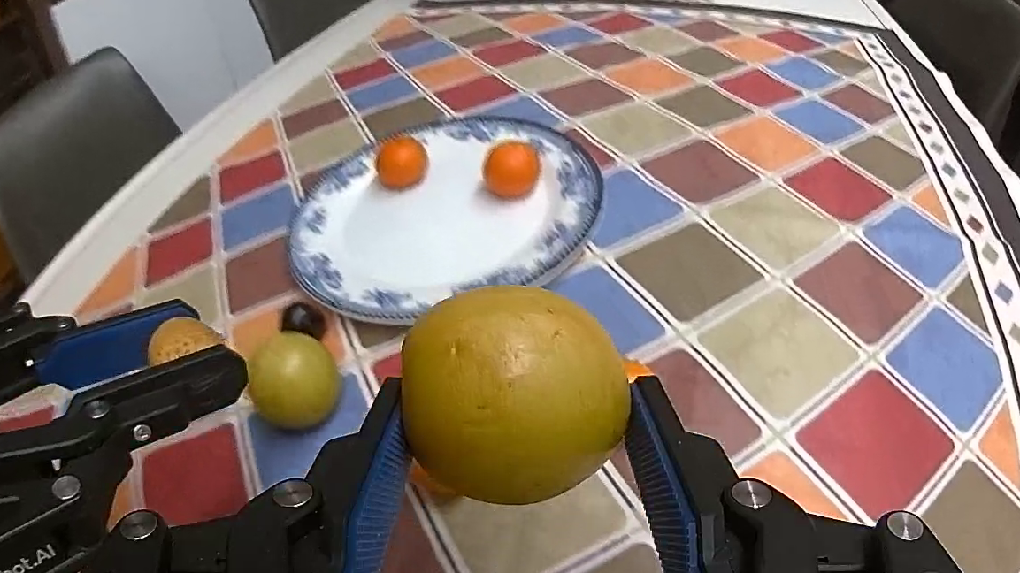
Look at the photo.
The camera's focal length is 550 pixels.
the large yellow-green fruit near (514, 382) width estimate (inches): 2
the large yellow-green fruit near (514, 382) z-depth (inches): 4
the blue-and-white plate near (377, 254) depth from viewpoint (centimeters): 35
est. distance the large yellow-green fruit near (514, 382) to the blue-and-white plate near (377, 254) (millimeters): 267
